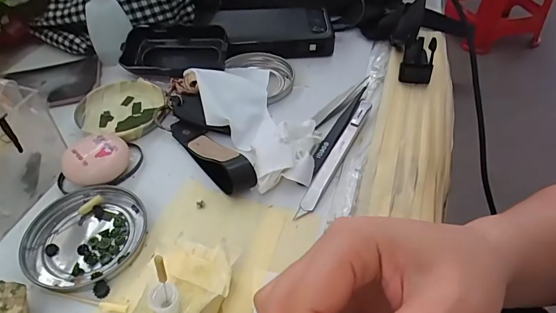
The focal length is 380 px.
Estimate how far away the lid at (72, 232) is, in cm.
26.0
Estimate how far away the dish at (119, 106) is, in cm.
35.3
